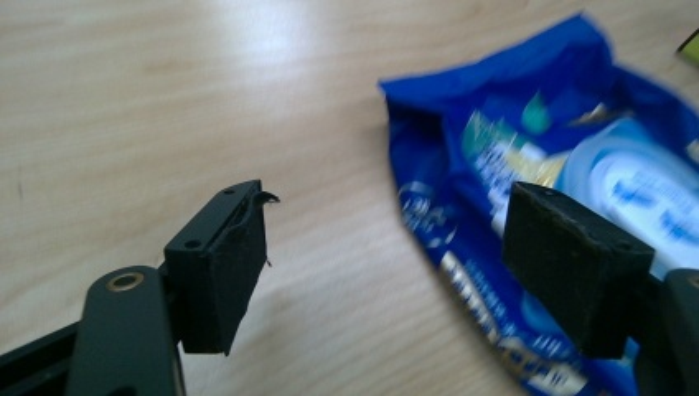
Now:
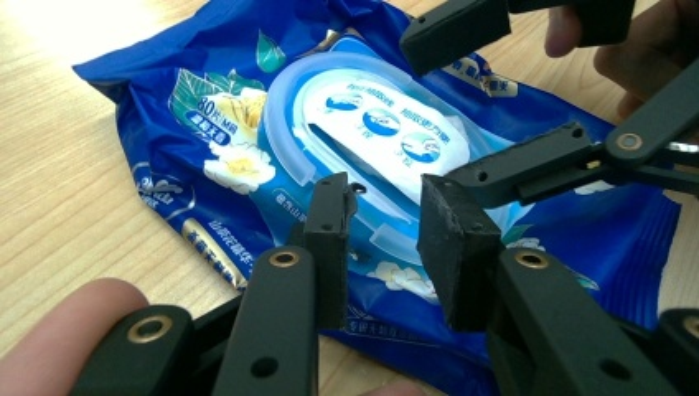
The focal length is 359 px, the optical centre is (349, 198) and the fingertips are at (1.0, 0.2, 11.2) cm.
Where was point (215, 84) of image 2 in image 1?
[498, 133]
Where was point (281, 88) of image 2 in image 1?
[577, 162]
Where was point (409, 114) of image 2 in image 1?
out of view
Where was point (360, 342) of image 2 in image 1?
out of view
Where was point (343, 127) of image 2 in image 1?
[645, 222]
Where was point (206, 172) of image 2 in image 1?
[493, 222]
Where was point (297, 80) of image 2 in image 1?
[592, 155]
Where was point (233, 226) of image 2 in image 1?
[487, 270]
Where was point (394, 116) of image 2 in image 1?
[695, 224]
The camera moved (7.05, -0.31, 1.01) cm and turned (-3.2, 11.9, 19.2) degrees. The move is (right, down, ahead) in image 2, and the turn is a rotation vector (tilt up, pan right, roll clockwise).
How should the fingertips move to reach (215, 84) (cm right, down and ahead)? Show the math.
Match in image 1: (498, 133)
Lens distortion: small
With the camera's turn undone = (498, 133) rotated by (3.2, -11.9, -19.2) degrees = (388, 85)
Disparity in x = 388 - 215 = 173 px
Pixels from centre = 388 - 349 = 39 px
Depth = (focal length * move right - pixels from centre * move ahead) / disparity = (359 * 7.05 - 39 * 1.01) / 173 = (2530.95 - 39.39) / 173 = 2491.56 / 173 = 14.4 cm
Right of the camera = (x - centre x) * depth / focal length = (215 - 349) * 14.4 / 359 = -5.4 cm
Down from the camera = (y - centre y) * depth / focal length = (84 - 198) * 14.4 / 359 = -4.6 cm
Offset = (right, down, depth) - fingertips = (-5.4, -4.6, 14.4) - (1.0, 0.2, 11.2) = (-6.4, -4.8, 3.2) cm
Between the fingers? no
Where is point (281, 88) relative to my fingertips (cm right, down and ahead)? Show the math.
Match in image 1: (577, 162)
Lens distortion: small
With the camera's turn undone = (577, 162) rotated by (3.2, -11.9, -19.2) degrees = (462, 91)
Disparity in x = 462 - 281 = 181 px
Pixels from centre = 462 - 349 = 113 px
Depth = (focal length * move right - pixels from centre * move ahead) / disparity = (359 * 7.05 - 113 * 1.01) / 181 = (2530.95 - 114.13) / 181 = 2416.82 / 181 = 13.4 cm
Right of the camera = (x - centre x) * depth / focal length = (281 - 349) * 13.4 / 359 = -2.5 cm
Down from the camera = (y - centre y) * depth / focal length = (88 - 198) * 13.4 / 359 = -4.1 cm
Offset = (right, down, depth) - fingertips = (-2.5, -4.1, 13.4) - (1.0, 0.2, 11.2) = (-3.5, -4.3, 2.2) cm
Between the fingers? no
